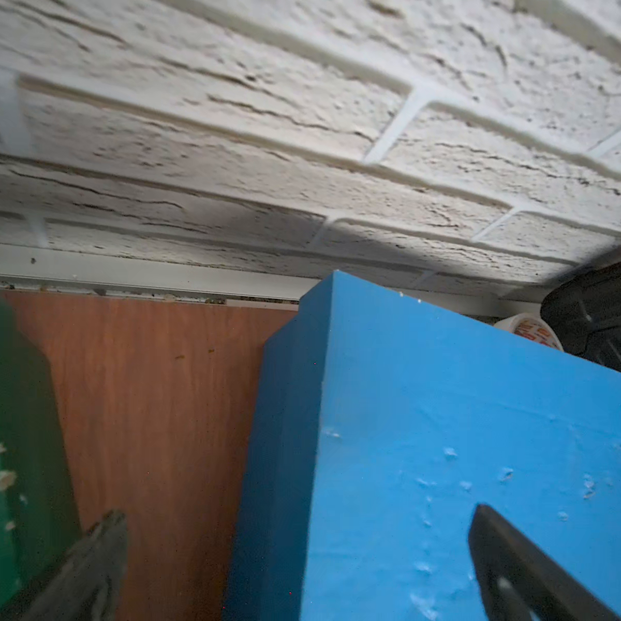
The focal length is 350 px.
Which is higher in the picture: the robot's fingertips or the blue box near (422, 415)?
the blue box near (422, 415)

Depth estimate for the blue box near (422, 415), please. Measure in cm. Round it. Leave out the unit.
17

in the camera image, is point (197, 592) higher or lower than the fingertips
lower

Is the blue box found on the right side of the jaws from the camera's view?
yes

